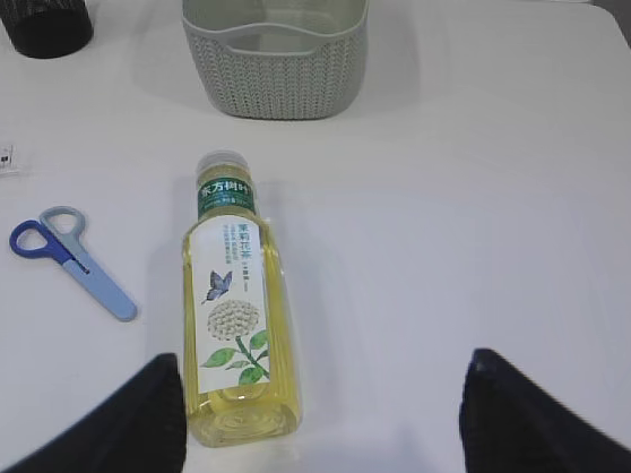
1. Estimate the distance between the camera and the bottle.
31.3 cm.
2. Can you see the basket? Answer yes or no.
Yes.
